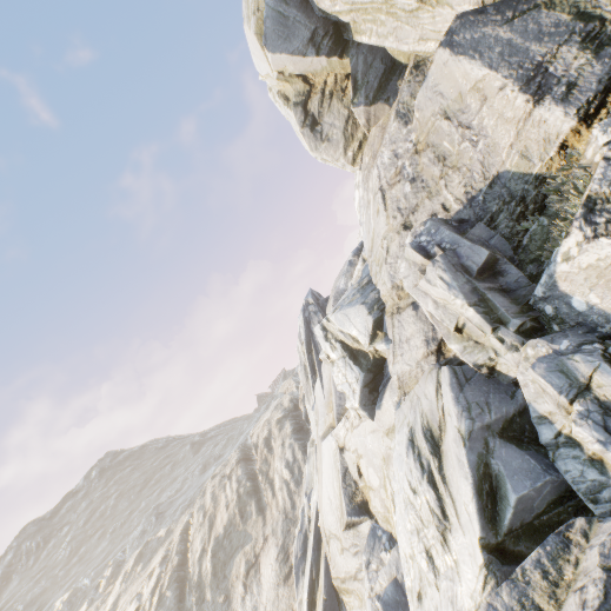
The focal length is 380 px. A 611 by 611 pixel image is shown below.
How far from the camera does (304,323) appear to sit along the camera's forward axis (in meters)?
23.6

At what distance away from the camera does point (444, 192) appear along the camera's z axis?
10.9m

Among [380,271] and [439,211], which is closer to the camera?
[439,211]

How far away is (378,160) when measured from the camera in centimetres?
1437

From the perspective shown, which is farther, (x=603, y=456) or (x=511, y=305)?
(x=511, y=305)

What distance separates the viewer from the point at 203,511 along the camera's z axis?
37.8 meters

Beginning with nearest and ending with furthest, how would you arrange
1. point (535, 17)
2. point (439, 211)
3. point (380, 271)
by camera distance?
point (535, 17)
point (439, 211)
point (380, 271)

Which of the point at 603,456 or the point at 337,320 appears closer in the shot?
the point at 603,456

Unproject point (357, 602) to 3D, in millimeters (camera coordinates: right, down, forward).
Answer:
(2070, 11752, 14824)

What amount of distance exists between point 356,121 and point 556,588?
56.8 ft

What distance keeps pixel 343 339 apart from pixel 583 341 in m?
9.89

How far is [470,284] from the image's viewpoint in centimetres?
838

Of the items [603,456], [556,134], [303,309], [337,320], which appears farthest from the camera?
[303,309]

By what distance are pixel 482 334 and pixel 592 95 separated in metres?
5.00

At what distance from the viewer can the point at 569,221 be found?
23.6 ft

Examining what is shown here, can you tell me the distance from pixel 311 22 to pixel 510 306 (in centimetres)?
1326

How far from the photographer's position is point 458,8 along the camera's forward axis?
9.99 meters

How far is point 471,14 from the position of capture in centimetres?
972

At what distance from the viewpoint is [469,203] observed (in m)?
9.99

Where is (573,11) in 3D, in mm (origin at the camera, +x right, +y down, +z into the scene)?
(5571, -6094, 7751)

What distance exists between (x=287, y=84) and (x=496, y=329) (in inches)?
639

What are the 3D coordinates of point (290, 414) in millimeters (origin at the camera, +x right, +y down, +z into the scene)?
(-1458, 10798, 37065)

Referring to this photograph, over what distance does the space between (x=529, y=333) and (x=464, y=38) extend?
7.72m
